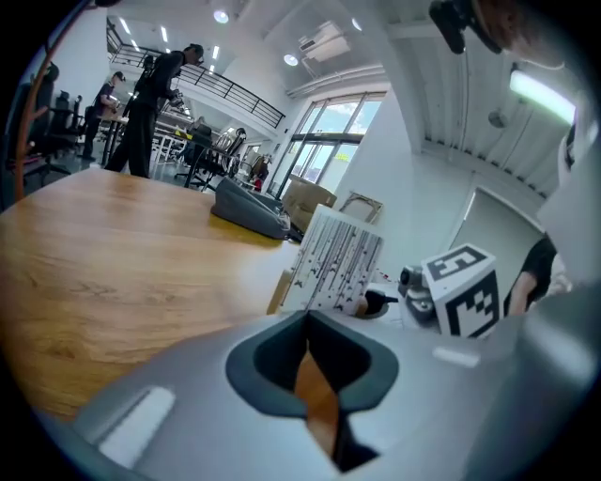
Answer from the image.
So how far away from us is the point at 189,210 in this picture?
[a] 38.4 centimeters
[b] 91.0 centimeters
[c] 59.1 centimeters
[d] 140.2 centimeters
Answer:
a
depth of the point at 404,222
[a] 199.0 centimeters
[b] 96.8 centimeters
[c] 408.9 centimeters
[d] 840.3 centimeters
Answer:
a
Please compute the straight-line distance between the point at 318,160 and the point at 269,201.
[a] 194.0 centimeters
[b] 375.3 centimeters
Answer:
b
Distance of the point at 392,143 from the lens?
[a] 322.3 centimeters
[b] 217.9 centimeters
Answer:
b
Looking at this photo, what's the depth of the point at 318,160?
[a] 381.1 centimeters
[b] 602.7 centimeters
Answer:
a
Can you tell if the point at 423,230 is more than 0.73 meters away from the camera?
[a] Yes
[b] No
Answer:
a
